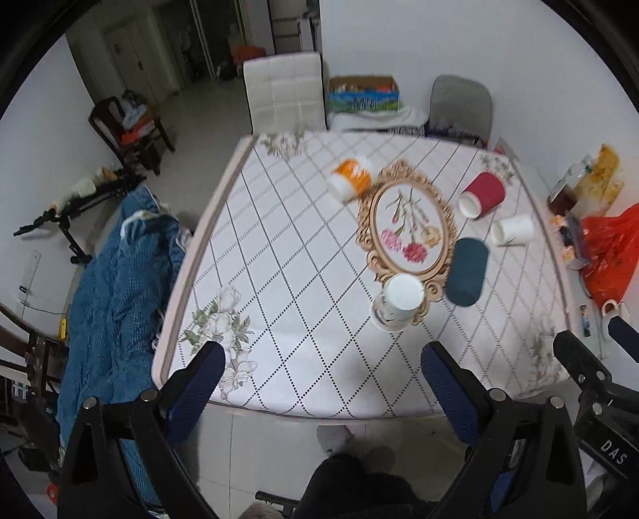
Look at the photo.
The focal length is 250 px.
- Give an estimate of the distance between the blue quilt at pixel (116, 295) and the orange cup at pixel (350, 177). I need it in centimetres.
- Somewhere around 89.9 cm.
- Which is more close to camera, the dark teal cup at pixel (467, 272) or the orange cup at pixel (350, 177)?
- The dark teal cup is nearer the lens.
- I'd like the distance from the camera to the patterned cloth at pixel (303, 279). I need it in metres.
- Its depth is about 0.414 m.
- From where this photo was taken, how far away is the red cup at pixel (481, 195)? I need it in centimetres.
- About 41.2 cm.
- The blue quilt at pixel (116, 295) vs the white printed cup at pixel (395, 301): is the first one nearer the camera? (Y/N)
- N
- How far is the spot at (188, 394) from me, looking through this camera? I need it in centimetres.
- Its depth is about 7.0 cm.
